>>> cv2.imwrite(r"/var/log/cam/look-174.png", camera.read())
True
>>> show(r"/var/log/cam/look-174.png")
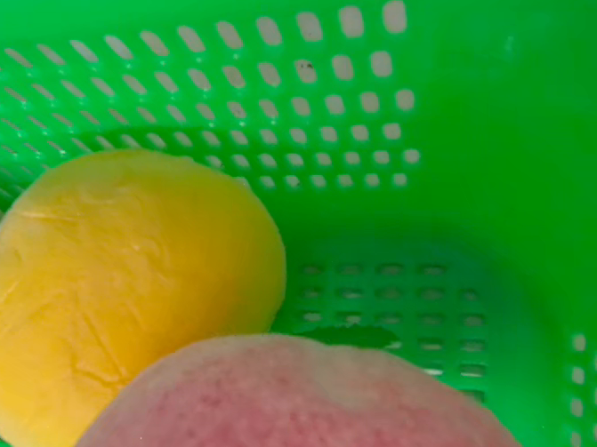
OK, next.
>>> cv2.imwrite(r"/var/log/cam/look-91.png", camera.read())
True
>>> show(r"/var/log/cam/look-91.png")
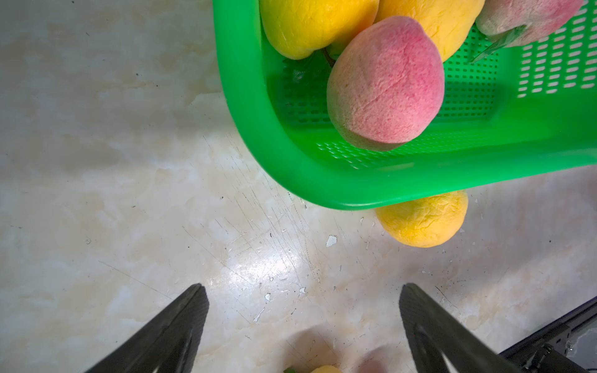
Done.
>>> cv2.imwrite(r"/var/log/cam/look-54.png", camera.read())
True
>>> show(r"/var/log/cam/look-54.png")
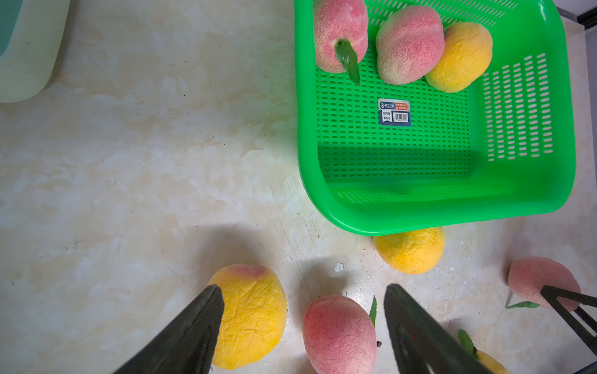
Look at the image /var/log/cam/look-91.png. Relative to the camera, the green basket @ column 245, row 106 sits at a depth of 8.1 cm.
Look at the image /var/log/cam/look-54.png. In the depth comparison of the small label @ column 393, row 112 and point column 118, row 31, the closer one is point column 118, row 31.
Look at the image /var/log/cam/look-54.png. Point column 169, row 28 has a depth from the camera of 21.2 cm.
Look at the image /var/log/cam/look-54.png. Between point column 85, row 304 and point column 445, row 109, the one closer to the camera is point column 85, row 304.
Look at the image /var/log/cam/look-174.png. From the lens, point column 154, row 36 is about 11.5 cm away.
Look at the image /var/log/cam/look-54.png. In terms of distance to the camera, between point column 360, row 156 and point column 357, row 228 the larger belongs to point column 360, row 156.
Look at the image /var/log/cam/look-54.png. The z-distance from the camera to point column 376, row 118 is 27.8 cm.
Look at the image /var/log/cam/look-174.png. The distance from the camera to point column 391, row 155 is 14.2 cm.
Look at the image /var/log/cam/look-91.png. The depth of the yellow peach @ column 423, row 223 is 17.0 cm.
